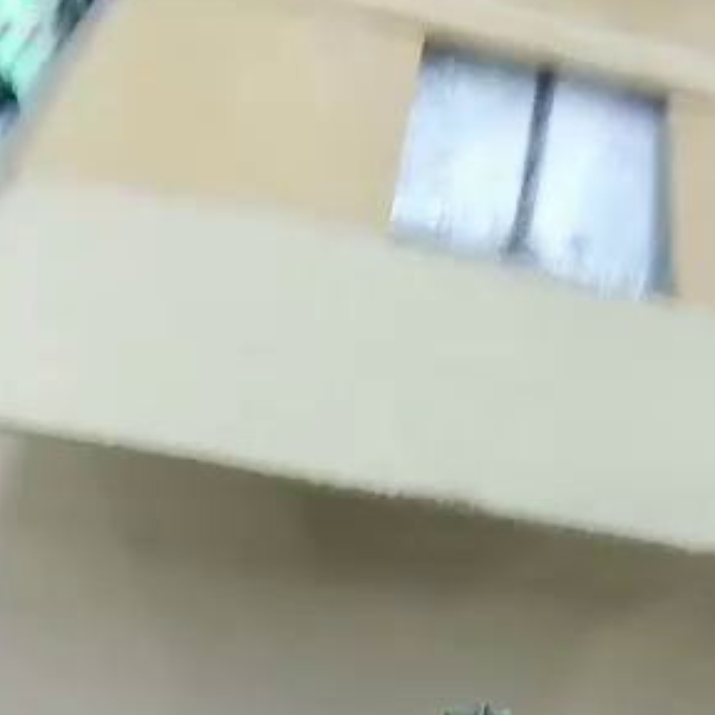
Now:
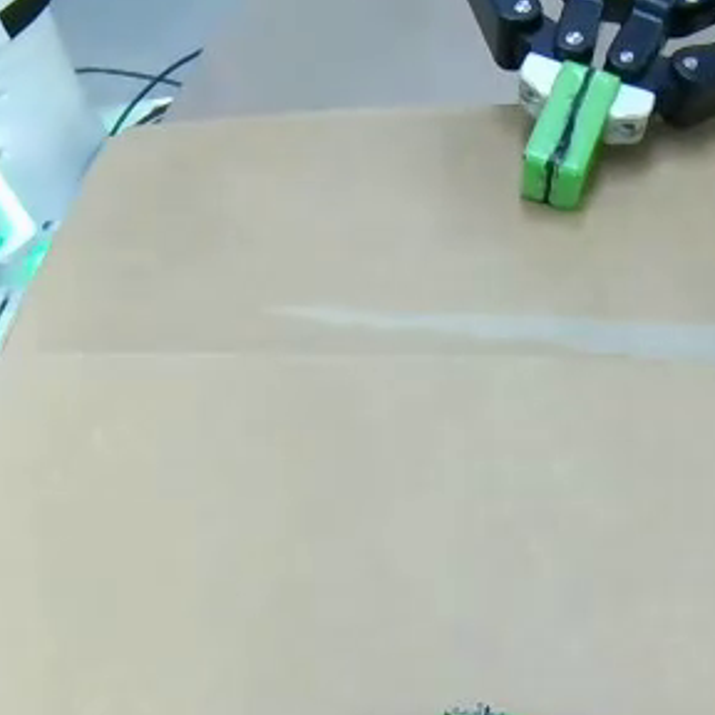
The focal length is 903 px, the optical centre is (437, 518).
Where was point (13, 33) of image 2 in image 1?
out of view
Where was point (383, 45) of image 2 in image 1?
out of view
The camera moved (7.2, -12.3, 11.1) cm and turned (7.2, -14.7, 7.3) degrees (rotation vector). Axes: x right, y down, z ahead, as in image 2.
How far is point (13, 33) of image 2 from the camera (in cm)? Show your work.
Match in image 1: out of view, so can't triangulate
Estimated depth: about 50.5 cm
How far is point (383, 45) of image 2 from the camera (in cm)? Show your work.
Match in image 1: out of view, so can't triangulate
Estimated depth: about 48.8 cm
